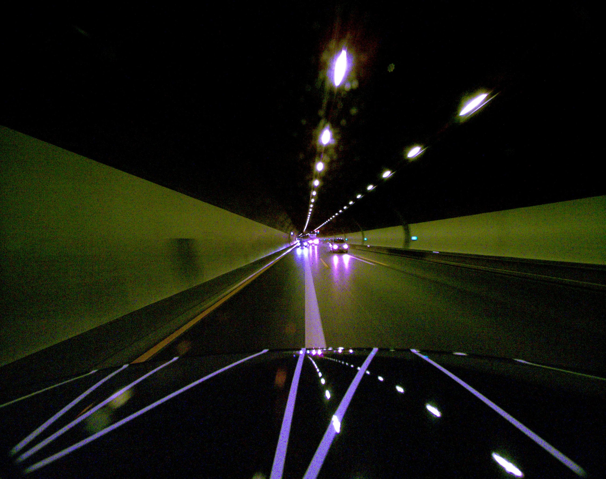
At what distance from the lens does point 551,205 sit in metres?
10.8

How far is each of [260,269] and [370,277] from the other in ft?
19.4

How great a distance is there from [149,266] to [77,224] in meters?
1.86

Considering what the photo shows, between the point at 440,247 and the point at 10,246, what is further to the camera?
the point at 440,247

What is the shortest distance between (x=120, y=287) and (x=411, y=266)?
12654 millimetres

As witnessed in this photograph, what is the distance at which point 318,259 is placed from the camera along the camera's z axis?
1768 cm

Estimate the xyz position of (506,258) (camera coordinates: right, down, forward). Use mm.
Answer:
(12688, 1026, 13378)

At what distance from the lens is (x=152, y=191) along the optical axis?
538 cm

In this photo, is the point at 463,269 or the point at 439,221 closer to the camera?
the point at 463,269

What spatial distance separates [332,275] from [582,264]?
11.3 metres

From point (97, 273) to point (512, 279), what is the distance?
11.8m

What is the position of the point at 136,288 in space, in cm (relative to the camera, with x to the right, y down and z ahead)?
(-381, 105, 483)

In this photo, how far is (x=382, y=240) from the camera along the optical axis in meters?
35.1

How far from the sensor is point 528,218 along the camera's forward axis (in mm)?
12043

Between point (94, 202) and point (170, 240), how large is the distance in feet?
7.80

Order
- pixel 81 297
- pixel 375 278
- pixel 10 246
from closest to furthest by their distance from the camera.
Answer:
pixel 10 246
pixel 81 297
pixel 375 278

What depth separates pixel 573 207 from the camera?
393 inches

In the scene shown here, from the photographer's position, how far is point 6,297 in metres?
2.78

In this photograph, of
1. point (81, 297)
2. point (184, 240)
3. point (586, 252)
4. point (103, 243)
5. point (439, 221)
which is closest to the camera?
point (81, 297)

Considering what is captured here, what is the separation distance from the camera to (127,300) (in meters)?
4.51

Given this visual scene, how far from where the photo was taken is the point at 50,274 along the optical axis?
329 centimetres

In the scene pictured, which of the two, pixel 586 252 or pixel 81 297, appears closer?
pixel 81 297

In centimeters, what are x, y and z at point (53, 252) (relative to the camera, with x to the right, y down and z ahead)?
(-396, 17, 337)
